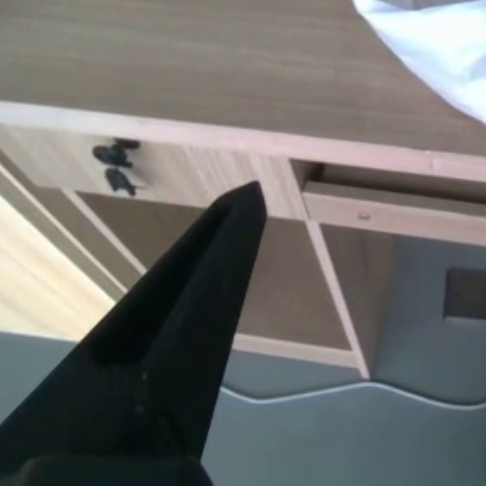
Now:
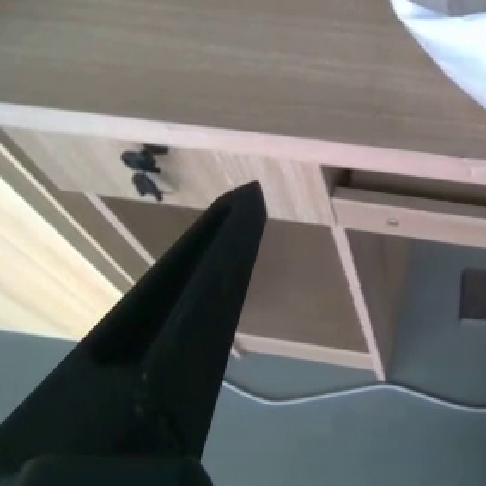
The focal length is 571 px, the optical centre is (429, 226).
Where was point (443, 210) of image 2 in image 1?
[413, 204]
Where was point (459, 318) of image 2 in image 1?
[444, 316]
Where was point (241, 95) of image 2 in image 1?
[209, 90]
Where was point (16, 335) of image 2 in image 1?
[2, 335]
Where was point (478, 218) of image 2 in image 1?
[447, 212]
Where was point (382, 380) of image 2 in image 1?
[366, 378]
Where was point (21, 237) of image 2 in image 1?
[0, 234]
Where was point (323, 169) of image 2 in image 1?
[292, 162]
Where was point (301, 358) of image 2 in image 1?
[286, 356]
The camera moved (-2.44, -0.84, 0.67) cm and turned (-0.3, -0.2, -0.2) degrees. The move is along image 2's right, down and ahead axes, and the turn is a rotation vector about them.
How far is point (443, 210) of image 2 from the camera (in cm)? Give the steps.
Same point in image 1: (413, 204)
Lens distortion: small
Corrected for the turn = (413, 204) rotated by (0.3, 0.2, 0.2) degrees = (415, 201)
Shift in x = 415 - 443 = -28 px
Pixels from centre = 415 - 429 = -14 px
Depth = (focal length * move right - pixels from centre * move ahead) / shift = (571 * (-2.44) - (-14) * 0.67) / (-28) = (-1393.24 - (-9.38)) / (-28) = -1383.86 / (-28) = 49.4 cm
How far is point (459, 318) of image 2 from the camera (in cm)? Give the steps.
Same point in image 1: (444, 316)
Lens distortion: small
Corrected for the turn = (444, 316) rotated by (0.3, 0.2, 0.2) degrees = (446, 313)
Shift in x = 446 - 459 = -13 px
Pixels from centre = 446 - 429 = 17 px
Depth = (focal length * move right - pixels from centre * move ahead) / shift = (571 * (-2.44) - 17 * 0.67) / (-13) = (-1393.24 - 11.39) / (-13) = -1404.63 / (-13) = 108.0 cm
